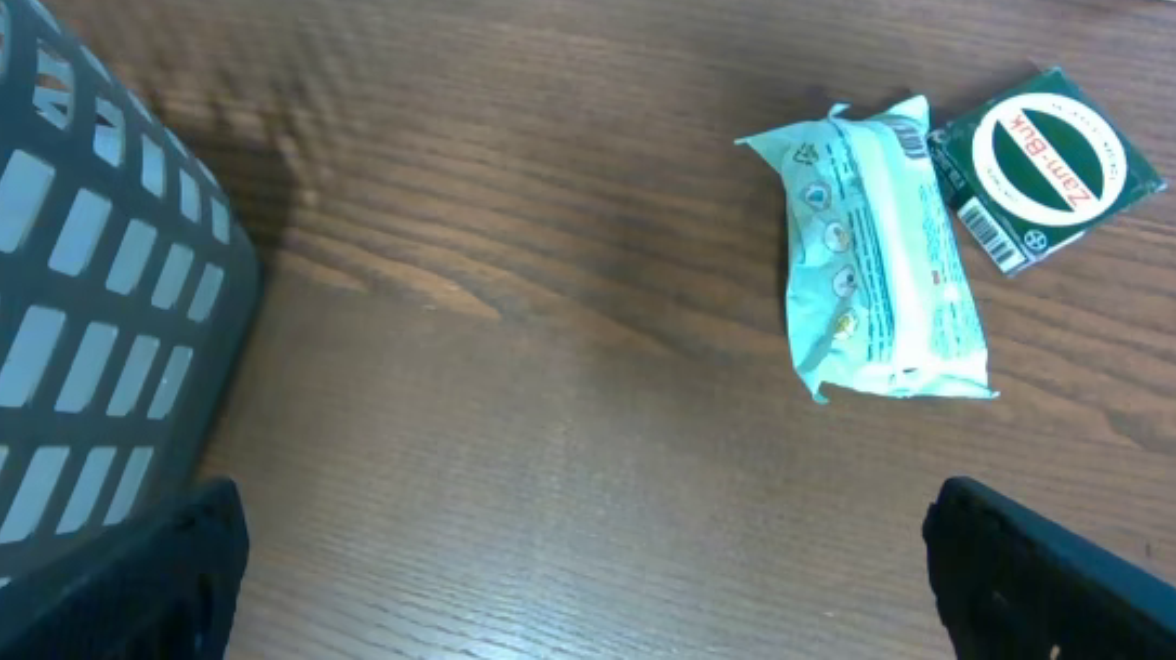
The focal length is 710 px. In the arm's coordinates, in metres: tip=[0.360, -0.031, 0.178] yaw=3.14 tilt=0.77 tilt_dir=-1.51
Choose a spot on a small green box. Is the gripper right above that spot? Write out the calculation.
Small green box: at (1044, 172)
Going straight down, the gripper lands at: (606, 508)
Gap right in the image ~ 0.176 m
Gap up in the image ~ 0.127 m
Image right, in the arm's axes = (cos(yaw), sin(yaw)) = (cos(3.14), sin(3.14)) = (-1.000, 0.002)
Image up, in the arm's axes = (-sin(yaw), cos(yaw)) = (-0.002, -1.000)
Move = gap right * image right + gap up * image up = 0.176 * (-1.000, 0.002) + 0.127 * (-0.002, -1.000) = (-0.176, -0.127) m
Goal = tip + move = (0.360, -0.031) + (-0.176, -0.127) = (0.184, -0.158) m
Distance to move = sqrt((-0.176)**2 + (-0.127)**2) = 0.217 m
Lined up (within 0.02 m)? 0.217 >= 0.02, so no
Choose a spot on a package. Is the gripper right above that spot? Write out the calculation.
Package: at (886, 338)
Going straight down, the gripper lands at: (606, 508)
Gap right in the image ~ 0.101 m
Gap up in the image ~ 0.058 m
Image right, in the arm's axes = (cos(yaw), sin(yaw)) = (cos(3.14), sin(3.14)) = (-1.000, 0.002)
Image up, in the arm's axes = (-sin(yaw), cos(yaw)) = (-0.002, -1.000)
Move = gap right * image right + gap up * image up = 0.101 * (-1.000, 0.002) + 0.058 * (-0.002, -1.000) = (-0.101, -0.058) m
Goal = tip + move = (0.360, -0.031) + (-0.101, -0.058) = (0.259, -0.089) m
Distance to move = sqrt((-0.101)**2 + (-0.058)**2) = 0.116 m
Lined up (within 0.02 m)? 0.116 >= 0.02, so no
